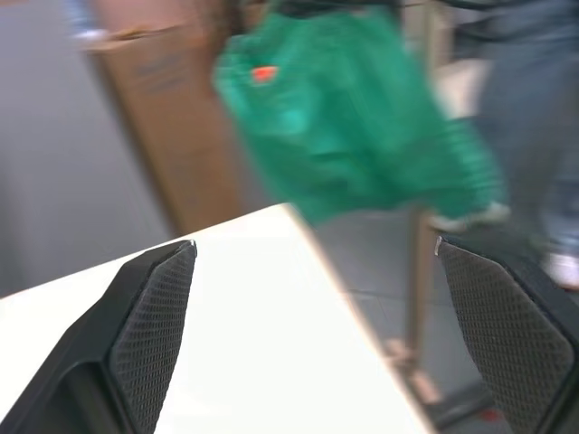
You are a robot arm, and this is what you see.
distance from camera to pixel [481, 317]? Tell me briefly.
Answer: Looks like 3.3 in.
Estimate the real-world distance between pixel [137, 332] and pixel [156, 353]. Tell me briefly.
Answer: Straight line: 0.4 in.
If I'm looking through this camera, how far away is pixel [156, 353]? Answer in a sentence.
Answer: The camera is 2.9 in from pixel [156, 353].
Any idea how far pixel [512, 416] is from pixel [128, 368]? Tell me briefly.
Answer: Close to 3.0 in.
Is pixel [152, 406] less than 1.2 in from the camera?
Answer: No
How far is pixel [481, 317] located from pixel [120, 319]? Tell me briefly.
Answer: About 3.1 in.
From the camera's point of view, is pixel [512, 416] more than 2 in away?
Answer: Yes
